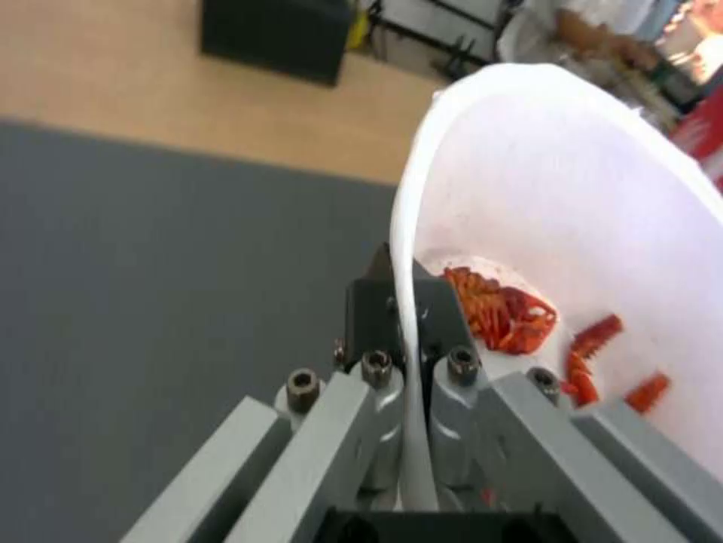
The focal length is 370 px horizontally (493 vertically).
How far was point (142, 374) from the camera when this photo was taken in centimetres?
26.2

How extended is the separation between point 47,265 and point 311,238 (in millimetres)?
216

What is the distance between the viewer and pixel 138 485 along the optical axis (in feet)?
0.766

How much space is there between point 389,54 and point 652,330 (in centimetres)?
277.4

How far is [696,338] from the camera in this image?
7.61 inches

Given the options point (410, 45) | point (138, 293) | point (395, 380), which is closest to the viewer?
point (395, 380)

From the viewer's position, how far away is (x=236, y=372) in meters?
0.286

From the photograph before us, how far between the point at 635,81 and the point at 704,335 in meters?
1.714

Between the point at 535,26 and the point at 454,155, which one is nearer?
the point at 454,155

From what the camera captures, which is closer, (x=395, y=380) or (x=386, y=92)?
(x=395, y=380)

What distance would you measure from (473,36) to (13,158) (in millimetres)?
3336

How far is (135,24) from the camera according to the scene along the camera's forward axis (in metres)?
0.468

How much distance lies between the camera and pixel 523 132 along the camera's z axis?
0.641ft

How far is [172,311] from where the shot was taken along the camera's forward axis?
291 mm

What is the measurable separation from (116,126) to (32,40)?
126 mm

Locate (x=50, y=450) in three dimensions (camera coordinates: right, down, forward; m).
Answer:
(-0.196, 0.085, 0.226)

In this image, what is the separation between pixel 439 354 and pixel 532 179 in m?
0.137

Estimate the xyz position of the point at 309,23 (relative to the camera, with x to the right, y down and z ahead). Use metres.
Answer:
(-0.073, -0.253, 0.498)

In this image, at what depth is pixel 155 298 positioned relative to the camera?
0.292 m

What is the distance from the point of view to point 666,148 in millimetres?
193

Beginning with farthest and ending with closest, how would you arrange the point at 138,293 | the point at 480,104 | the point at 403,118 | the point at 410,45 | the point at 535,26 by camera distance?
the point at 410,45 > the point at 535,26 > the point at 403,118 > the point at 138,293 > the point at 480,104

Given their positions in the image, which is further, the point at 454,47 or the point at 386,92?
the point at 454,47

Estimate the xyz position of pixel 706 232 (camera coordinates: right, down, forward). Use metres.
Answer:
(0.175, -0.015, 0.187)
